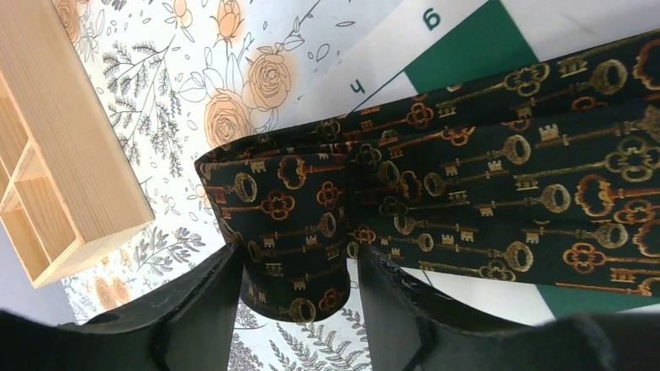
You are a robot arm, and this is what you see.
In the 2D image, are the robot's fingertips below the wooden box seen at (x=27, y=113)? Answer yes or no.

Yes.

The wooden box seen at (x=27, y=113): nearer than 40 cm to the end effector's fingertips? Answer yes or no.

Yes.

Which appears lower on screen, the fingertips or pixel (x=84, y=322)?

Pixel (x=84, y=322).

